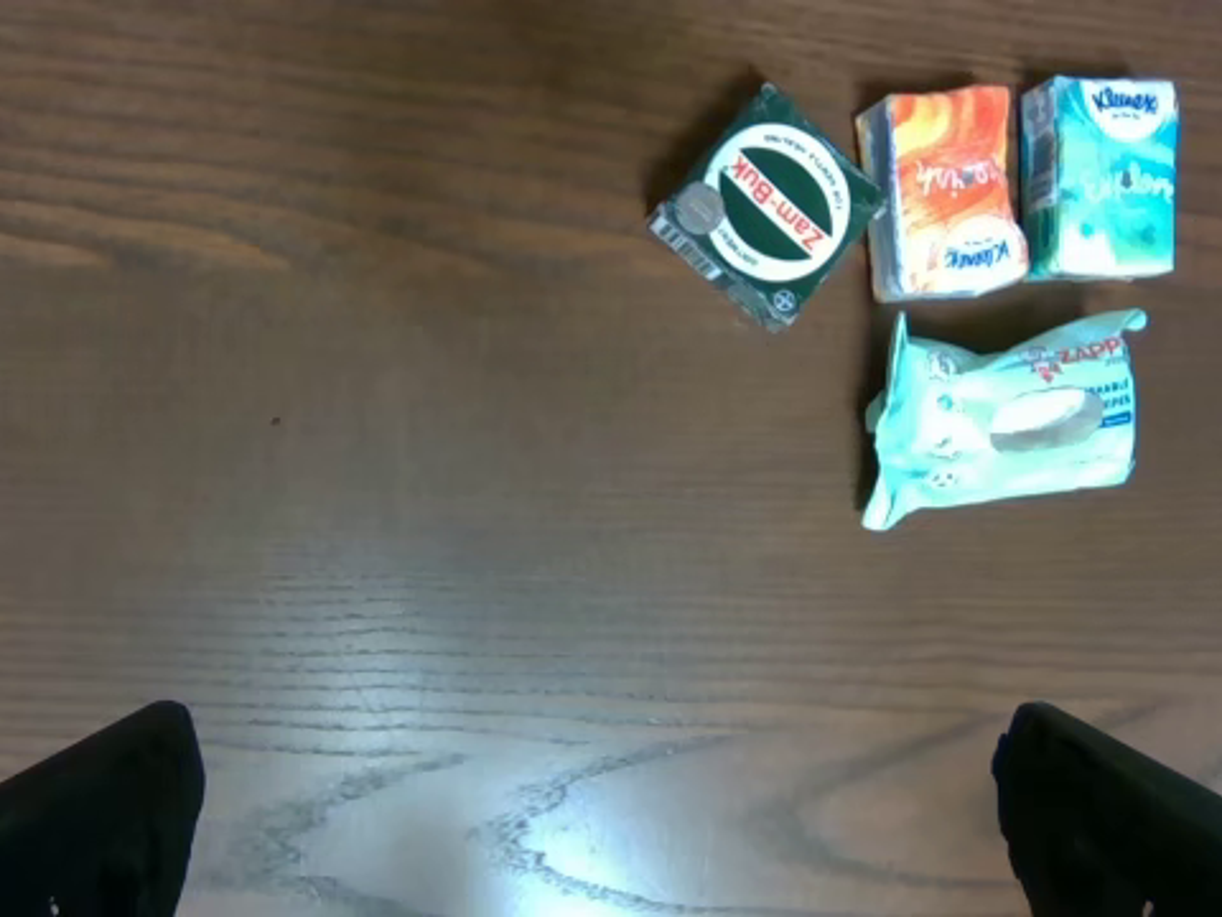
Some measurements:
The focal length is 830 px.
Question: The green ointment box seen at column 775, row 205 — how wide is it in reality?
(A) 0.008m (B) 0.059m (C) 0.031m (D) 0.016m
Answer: B

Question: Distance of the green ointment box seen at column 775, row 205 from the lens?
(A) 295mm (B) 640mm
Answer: A

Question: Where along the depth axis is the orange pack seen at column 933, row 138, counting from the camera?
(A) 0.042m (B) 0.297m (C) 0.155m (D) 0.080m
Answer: B

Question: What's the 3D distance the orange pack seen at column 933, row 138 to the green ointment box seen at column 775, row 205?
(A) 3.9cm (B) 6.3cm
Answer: B

